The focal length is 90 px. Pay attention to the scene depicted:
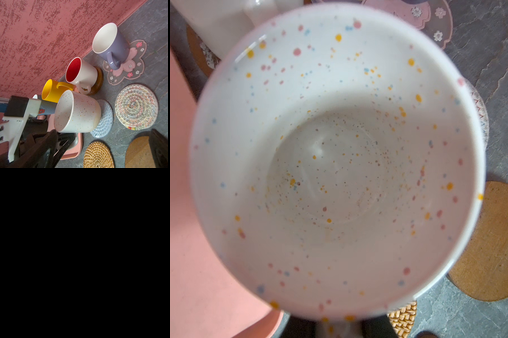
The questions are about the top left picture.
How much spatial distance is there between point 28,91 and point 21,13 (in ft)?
1.717

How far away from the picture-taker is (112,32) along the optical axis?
0.260m

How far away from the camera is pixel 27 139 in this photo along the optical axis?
0.205 m

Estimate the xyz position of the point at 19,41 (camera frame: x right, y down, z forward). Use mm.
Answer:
(-254, -161, 434)

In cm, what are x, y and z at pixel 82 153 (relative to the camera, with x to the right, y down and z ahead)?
(-0.3, 20.6, 31.0)

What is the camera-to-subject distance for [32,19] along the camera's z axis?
365 mm

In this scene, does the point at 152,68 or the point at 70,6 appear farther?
the point at 70,6

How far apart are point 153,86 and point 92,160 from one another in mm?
251

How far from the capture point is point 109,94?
0.292 meters

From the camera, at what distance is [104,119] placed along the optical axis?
273 mm

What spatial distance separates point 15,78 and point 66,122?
1.703ft

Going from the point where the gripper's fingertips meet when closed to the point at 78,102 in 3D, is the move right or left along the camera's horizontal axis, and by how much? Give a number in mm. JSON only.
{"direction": "left", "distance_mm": 27}

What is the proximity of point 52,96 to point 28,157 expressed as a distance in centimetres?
32.5

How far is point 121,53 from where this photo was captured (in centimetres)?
24.5

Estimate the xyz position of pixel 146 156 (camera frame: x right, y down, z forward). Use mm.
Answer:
(123, 134, 168)

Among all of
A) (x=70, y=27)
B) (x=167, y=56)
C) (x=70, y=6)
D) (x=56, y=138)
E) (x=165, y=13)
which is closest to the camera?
(x=56, y=138)

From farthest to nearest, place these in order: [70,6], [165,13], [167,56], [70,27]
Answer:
[70,27] → [70,6] → [165,13] → [167,56]

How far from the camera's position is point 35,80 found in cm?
65.8

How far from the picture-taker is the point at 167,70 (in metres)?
0.185

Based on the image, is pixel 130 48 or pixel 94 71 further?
pixel 94 71

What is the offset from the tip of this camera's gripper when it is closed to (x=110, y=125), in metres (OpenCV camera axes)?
(0.056, 0.058, 0.160)

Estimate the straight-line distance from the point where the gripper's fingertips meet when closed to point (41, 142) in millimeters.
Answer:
51

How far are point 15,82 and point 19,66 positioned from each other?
0.555 feet

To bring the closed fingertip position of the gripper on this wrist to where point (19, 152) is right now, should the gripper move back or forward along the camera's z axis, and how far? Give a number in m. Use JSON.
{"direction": "forward", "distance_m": 0.086}

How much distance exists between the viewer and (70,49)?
47.3cm

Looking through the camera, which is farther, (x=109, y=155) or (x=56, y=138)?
(x=109, y=155)

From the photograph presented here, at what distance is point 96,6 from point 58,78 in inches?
18.14
